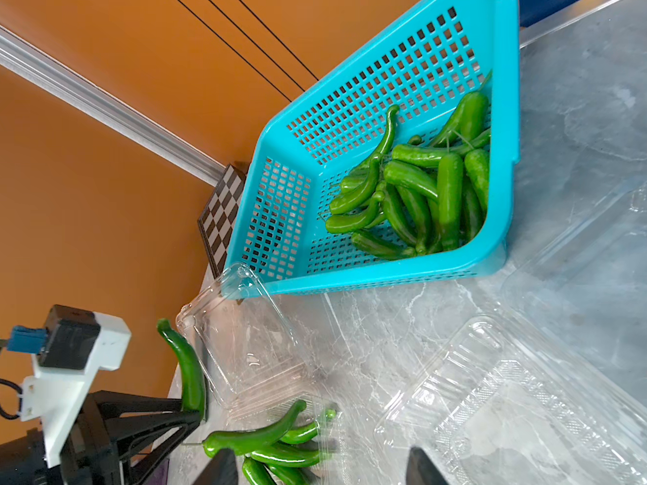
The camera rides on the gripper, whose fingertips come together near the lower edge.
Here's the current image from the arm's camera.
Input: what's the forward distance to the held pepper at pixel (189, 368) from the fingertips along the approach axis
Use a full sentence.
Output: Ignoring sideways offset, the held pepper at pixel (189, 368) is ahead of the fingertips along the gripper's pointing direction by 170 mm.
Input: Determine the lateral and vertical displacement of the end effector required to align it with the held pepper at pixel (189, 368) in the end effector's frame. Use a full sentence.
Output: To line the gripper up with the held pepper at pixel (189, 368) in its own frame, it should move 119 mm left and 114 mm down.
